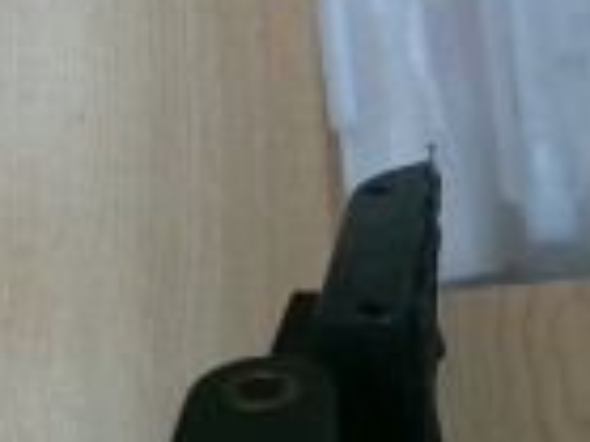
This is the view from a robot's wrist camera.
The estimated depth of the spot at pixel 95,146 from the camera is 193mm.
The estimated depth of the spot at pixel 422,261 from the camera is 88mm.
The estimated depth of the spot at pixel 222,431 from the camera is 69mm.
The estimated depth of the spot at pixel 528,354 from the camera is 168mm.
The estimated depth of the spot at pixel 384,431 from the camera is 79mm.
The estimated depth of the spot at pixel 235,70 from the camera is 186mm.
